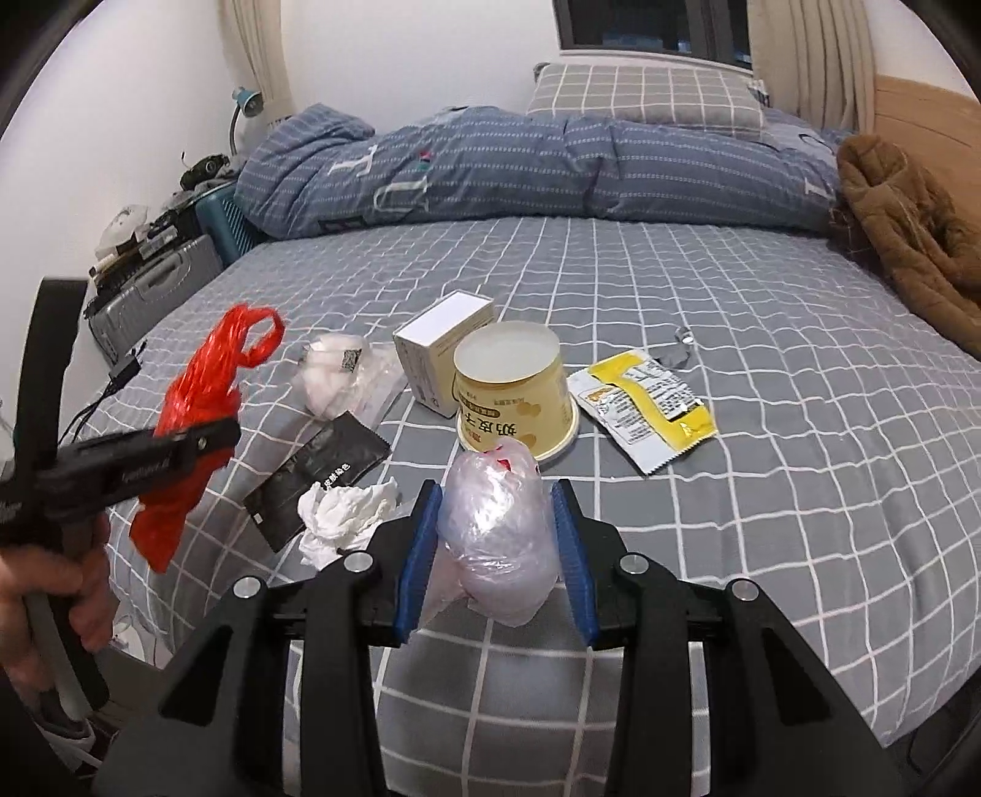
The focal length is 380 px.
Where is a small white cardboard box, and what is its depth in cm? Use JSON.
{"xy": [427, 341], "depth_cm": 24.5}
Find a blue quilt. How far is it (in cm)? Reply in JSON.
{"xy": [322, 175], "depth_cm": 78.3}
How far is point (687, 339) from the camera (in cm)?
33.0
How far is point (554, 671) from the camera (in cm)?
14.2
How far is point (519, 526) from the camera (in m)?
0.105
